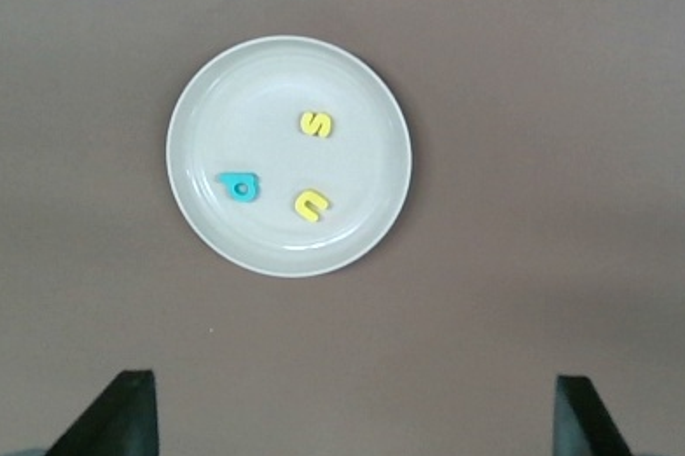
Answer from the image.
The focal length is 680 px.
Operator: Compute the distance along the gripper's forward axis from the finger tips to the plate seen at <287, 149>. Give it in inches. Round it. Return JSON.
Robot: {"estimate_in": 16}
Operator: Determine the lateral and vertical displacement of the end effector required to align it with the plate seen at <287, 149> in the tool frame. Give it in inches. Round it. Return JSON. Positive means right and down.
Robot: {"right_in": -3, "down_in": 0}
